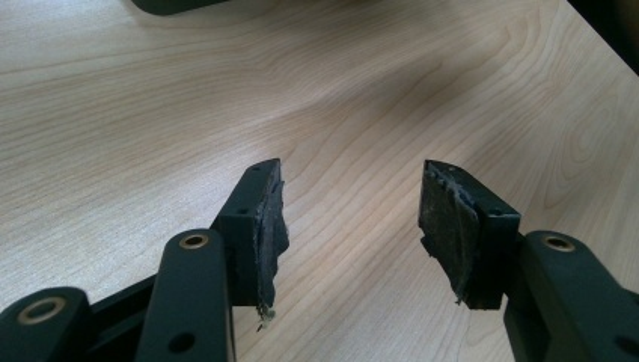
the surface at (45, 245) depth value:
11.1 centimetres.
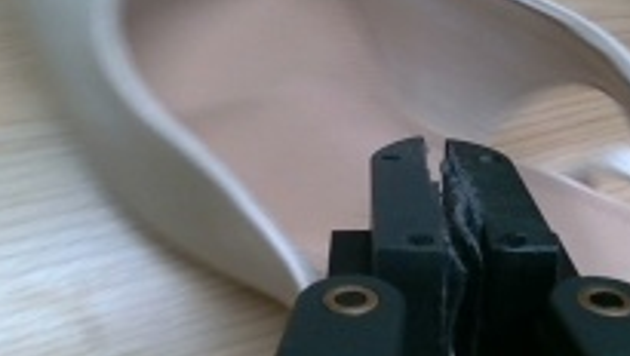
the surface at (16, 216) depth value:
14.9 centimetres.
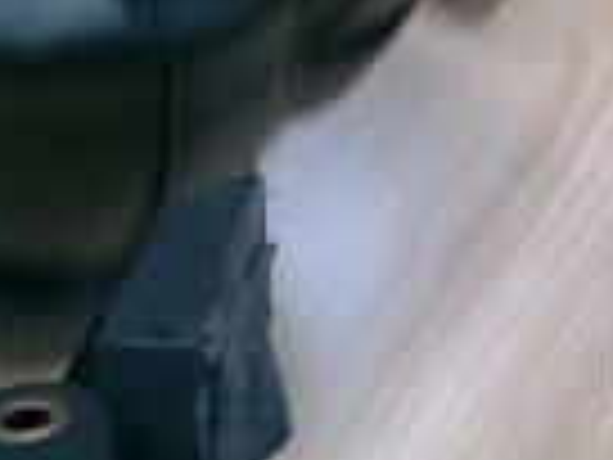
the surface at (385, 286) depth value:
33.0 centimetres.
